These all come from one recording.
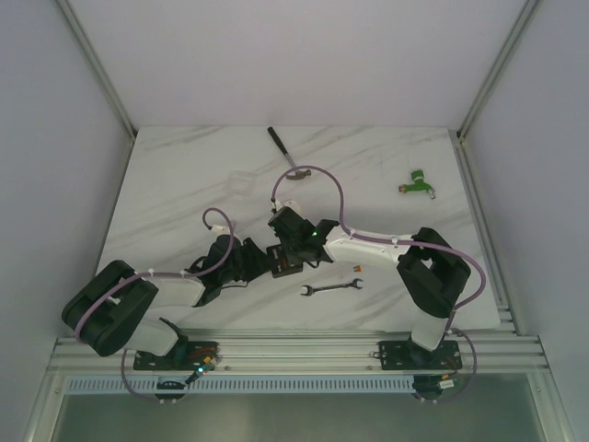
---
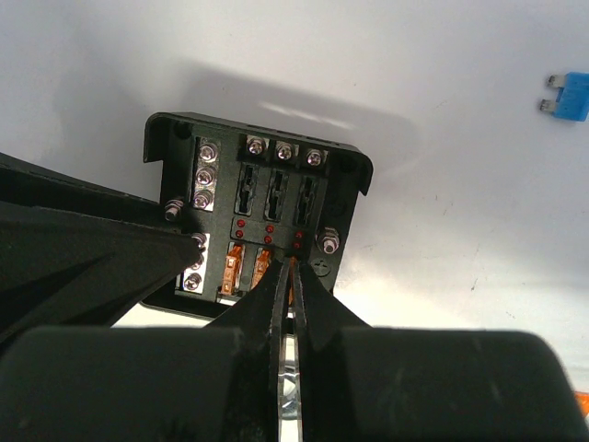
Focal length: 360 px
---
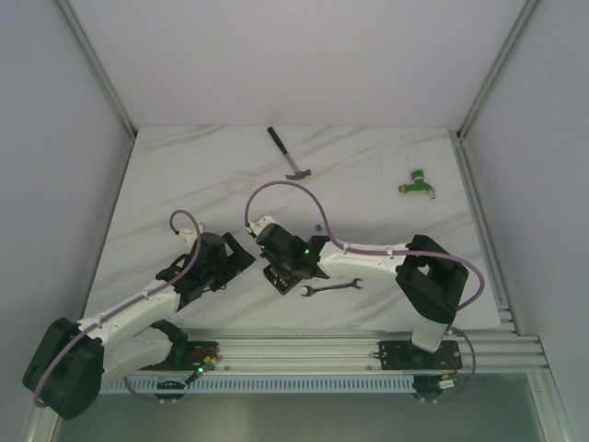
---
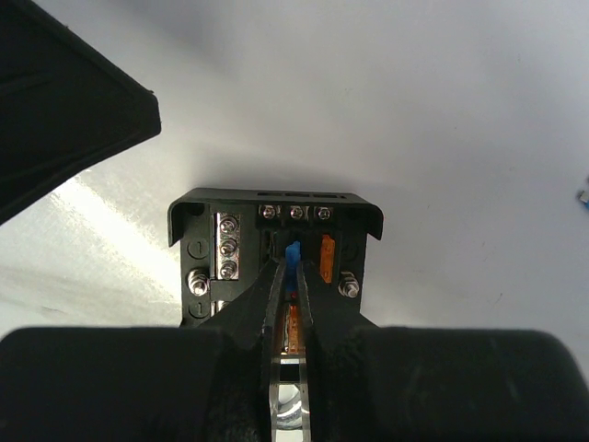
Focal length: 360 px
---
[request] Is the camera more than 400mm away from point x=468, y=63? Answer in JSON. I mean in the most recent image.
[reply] {"result": false}
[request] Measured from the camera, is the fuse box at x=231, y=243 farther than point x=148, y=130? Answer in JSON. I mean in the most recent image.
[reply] {"result": true}
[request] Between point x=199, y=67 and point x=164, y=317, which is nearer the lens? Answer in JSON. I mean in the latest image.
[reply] {"result": "point x=199, y=67"}
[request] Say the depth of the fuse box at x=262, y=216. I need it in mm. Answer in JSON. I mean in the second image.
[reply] {"result_mm": 149}
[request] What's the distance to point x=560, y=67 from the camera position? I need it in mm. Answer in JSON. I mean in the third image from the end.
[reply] {"result_mm": 149}
